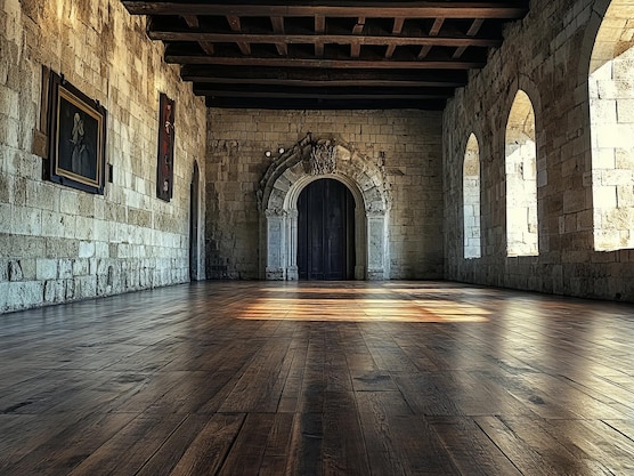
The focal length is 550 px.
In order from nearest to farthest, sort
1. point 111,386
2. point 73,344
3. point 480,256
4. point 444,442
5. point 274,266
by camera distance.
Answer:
point 444,442, point 111,386, point 73,344, point 480,256, point 274,266

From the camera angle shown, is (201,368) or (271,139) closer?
(201,368)

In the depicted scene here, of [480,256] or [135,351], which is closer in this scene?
[135,351]

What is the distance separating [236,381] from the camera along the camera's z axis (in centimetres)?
204

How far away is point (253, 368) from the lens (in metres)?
2.29

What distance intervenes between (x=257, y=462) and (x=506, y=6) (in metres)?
8.17

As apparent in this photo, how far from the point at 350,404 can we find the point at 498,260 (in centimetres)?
812

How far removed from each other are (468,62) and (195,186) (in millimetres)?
6388

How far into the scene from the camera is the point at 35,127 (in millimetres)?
5228

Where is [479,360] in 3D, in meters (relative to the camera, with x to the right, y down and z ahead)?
(0.74, 0.56, 2.49)

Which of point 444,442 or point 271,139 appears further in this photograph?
point 271,139

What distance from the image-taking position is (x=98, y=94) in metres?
6.76

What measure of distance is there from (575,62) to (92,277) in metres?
6.28

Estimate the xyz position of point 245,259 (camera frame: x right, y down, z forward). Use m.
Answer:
(-1.70, 0.52, 13.04)

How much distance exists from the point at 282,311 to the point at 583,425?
11.5 feet

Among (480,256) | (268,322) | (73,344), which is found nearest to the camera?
(73,344)

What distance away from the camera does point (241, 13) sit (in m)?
7.85

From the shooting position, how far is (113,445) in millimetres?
1342

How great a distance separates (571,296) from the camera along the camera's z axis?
21.9ft

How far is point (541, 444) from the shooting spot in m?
1.35

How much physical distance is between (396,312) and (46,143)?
377 cm

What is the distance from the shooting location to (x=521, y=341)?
3038mm

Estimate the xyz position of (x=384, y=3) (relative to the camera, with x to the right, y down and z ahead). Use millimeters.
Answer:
(974, -3352, 7838)
